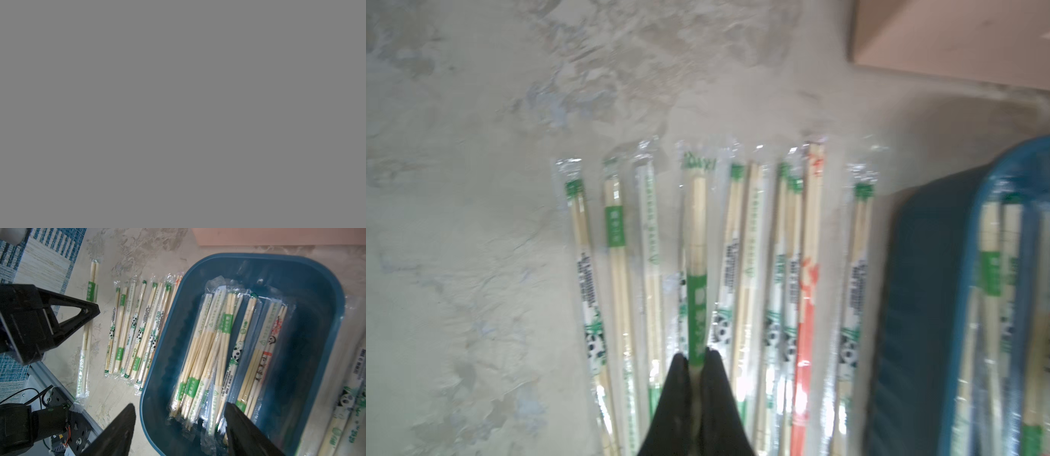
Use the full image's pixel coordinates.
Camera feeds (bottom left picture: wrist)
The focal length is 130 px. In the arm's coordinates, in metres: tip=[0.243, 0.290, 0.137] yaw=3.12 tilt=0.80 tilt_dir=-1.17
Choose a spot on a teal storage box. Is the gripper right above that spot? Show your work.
Teal storage box: pixel (317, 327)
Spot straight below the gripper: (208, 395)
Offset right in the image ~ 0.116 m
Offset up in the image ~ 0.071 m
Image right, in the arm's axes = (cos(yaw), sin(yaw)) = (cos(3.12), sin(3.12)) = (-1.000, 0.022)
Image up, in the arm's axes = (-sin(yaw), cos(yaw)) = (-0.022, -1.000)
Move = offset right * image right + offset up * image up = 0.116 * (-1.000, 0.022) + 0.071 * (-0.022, -1.000) = (-0.118, -0.068) m
New position = tip + move = (0.243, 0.290) + (-0.118, -0.068) = (0.125, 0.222) m
Length of the move = sqrt((-0.118)**2 + (-0.068)**2) = 0.136 m
Lined up (within 0.02 m)? 0.136 >= 0.02, so no
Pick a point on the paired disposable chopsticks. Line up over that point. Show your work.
Paired disposable chopsticks: pixel (216, 327)
Spot straight below the gripper: (208, 395)
Offset right in the image ~ 0.017 m
Offset up in the image ~ 0.096 m
Image right, in the arm's axes = (cos(yaw), sin(yaw)) = (cos(3.12), sin(3.12)) = (-1.000, 0.022)
Image up, in the arm's axes = (-sin(yaw), cos(yaw)) = (-0.022, -1.000)
Move = offset right * image right + offset up * image up = 0.017 * (-1.000, 0.022) + 0.096 * (-0.022, -1.000) = (-0.019, -0.096) m
New position = tip + move = (0.243, 0.290) + (-0.019, -0.096) = (0.224, 0.194) m
Length of the move = sqrt((-0.019)**2 + (-0.096)**2) = 0.098 m
Lined up before the move (within 0.02 m)? 0.098 >= 0.02, so no
